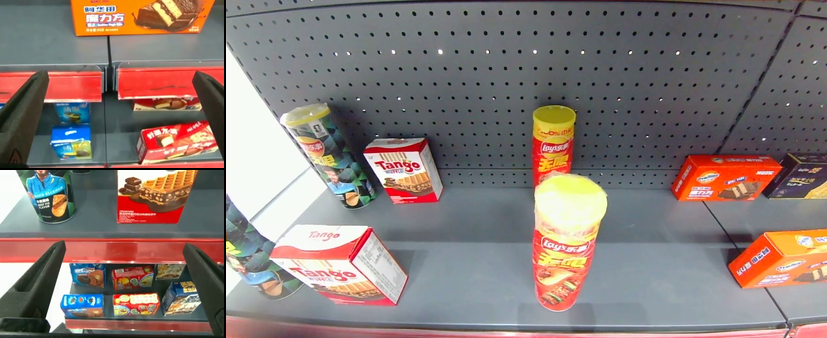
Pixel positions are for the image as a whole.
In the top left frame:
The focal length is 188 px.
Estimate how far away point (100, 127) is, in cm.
61.6
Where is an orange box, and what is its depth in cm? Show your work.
Position in the image: (147, 4)
Edges: (72, 7), (211, 7)
Size in the image = 211 - 72 = 139 px
True size ≈ 17.9 cm
Depth = focal length × true size / size in the image = 188 × 17.9 / 139 = 24.2 cm
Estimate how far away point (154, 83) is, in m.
0.238
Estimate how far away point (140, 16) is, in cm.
24.7
